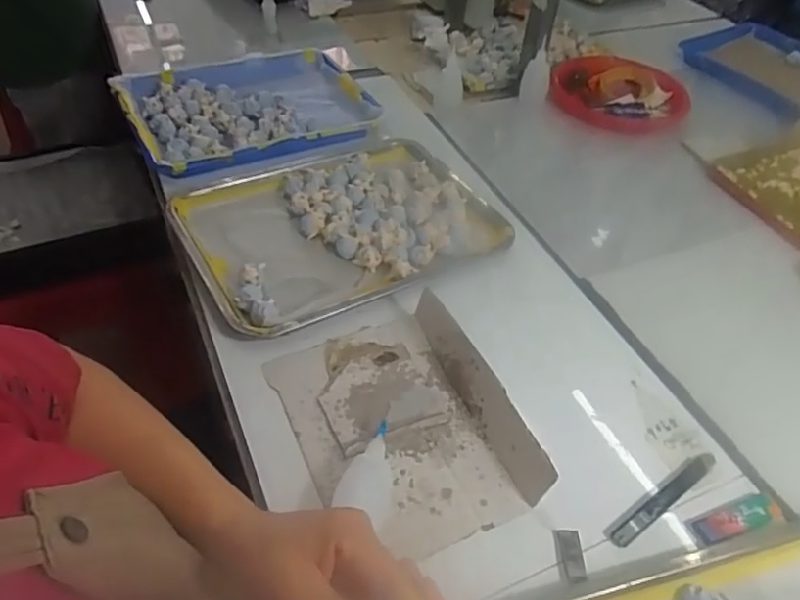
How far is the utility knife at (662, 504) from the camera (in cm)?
51.6
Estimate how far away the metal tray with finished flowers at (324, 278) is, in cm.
72.0
